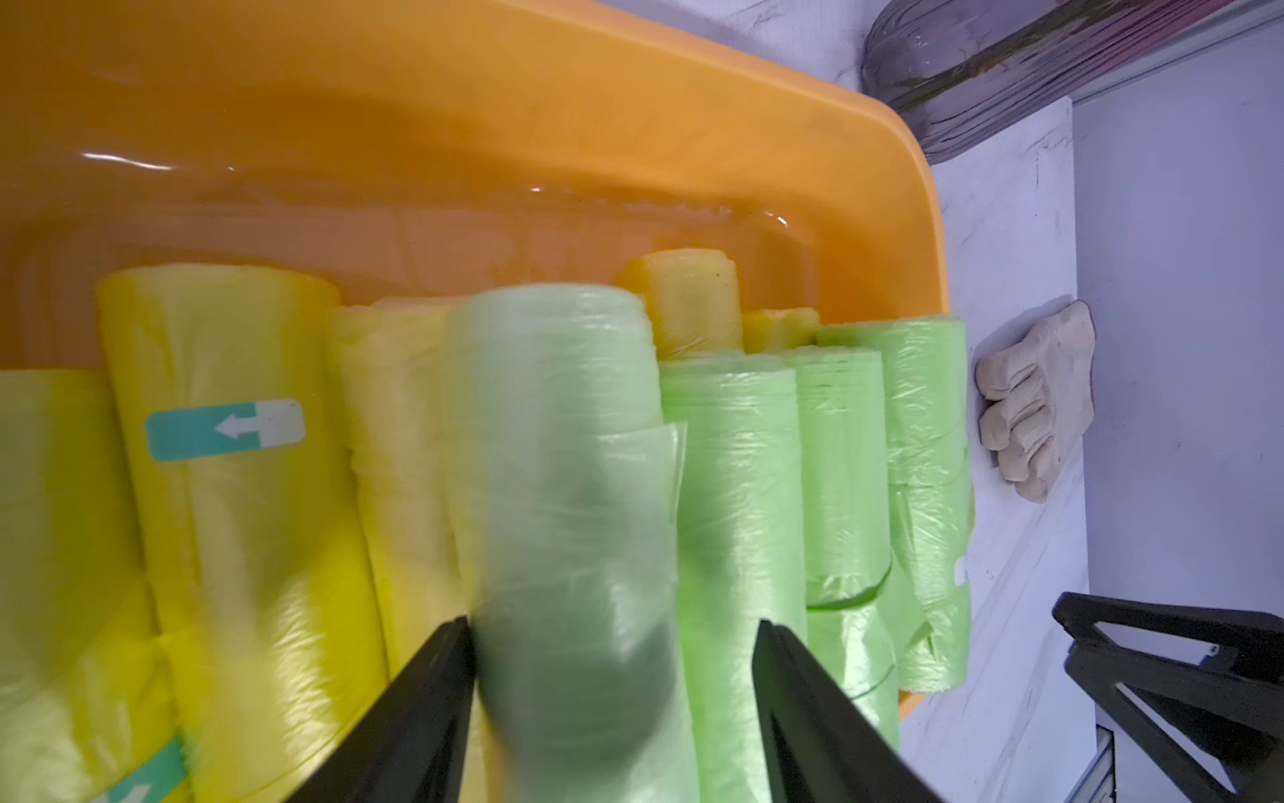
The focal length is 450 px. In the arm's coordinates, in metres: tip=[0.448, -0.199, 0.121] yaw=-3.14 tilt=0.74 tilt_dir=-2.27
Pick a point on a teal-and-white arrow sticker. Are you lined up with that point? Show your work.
Teal-and-white arrow sticker: pixel (225, 429)
Going straight down, the gripper lands at: (636, 649)
Gap right in the image ≈ -0.078 m
Gap up in the image ≈ 0.044 m
Image right, in the arm's axes = (cos(yaw), sin(yaw)) = (cos(-3.14), sin(-3.14)) = (-1.000, -0.002)
Image up, in the arm's axes = (-sin(yaw), cos(yaw)) = (0.002, -1.000)
Move = gap right × image right + gap up × image up = -0.078 × (-1.000, -0.002) + 0.044 × (0.002, -1.000) = (0.078, -0.044) m
Goal = tip + move = (0.448, -0.199) + (0.078, -0.044) = (0.526, -0.243) m
Length of the move = √(0.078² + (-0.044)²) = 0.090 m
Lined up (within 0.02 m)? 0.090 ≥ 0.02, so no
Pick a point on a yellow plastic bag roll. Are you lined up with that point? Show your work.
Yellow plastic bag roll: pixel (263, 570)
Going straight down, the gripper lands at: (636, 649)
Gap right in the image ≈ -0.070 m
Gap up in the image ≈ 0.014 m
Image right, in the arm's axes = (cos(yaw), sin(yaw)) = (cos(-3.14), sin(-3.14)) = (-1.000, -0.002)
Image up, in the arm's axes = (-sin(yaw), cos(yaw)) = (0.002, -1.000)
Move = gap right × image right + gap up × image up = -0.070 × (-1.000, -0.002) + 0.014 × (0.002, -1.000) = (0.070, -0.014) m
Goal = tip + move = (0.448, -0.199) + (0.070, -0.014) = (0.518, -0.213) m
Length of the move = √(0.070² + (-0.014)²) = 0.071 m
Lined up (within 0.02 m)? 0.071 ≥ 0.02, so no
